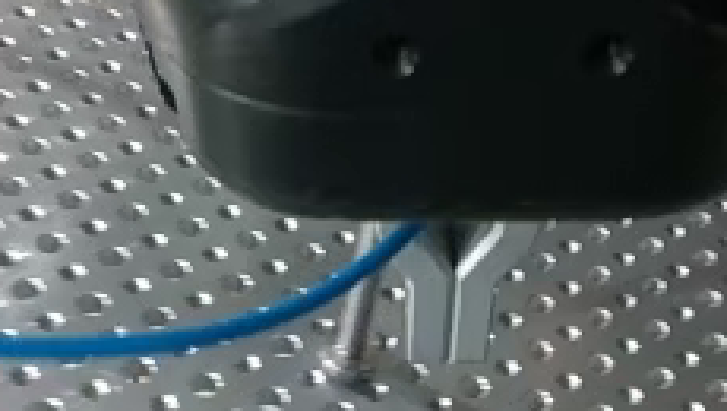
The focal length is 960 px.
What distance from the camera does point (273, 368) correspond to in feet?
0.955

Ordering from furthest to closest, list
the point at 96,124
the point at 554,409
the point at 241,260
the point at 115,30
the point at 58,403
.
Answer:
1. the point at 115,30
2. the point at 96,124
3. the point at 241,260
4. the point at 554,409
5. the point at 58,403

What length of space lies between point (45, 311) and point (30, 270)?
0.68 inches

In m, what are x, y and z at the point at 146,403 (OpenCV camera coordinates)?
(-0.063, 0.057, 0.277)

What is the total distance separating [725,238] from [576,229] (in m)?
0.059

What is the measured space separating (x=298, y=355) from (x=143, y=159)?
0.098 meters

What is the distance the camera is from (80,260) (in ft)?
1.013

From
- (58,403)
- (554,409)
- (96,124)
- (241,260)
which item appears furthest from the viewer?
(96,124)

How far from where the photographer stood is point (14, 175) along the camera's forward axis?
32.9 centimetres

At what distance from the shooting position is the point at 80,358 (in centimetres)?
28.1

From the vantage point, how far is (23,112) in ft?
1.151

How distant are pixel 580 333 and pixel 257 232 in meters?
0.114

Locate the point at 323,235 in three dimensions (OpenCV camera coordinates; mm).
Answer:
(-14, 10, 333)

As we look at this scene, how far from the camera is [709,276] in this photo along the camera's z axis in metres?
0.347

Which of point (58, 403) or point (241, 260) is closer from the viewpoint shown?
point (58, 403)

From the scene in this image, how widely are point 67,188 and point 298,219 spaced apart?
0.079 metres

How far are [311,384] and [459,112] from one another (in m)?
0.221

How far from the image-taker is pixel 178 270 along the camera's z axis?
0.315 metres

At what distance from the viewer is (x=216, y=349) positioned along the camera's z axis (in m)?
0.293

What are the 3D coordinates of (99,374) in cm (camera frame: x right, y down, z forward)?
(-7.8, 5.0, 28.1)

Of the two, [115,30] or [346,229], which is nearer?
[346,229]

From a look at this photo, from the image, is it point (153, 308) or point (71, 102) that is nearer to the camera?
point (153, 308)

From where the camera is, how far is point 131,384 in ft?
0.920
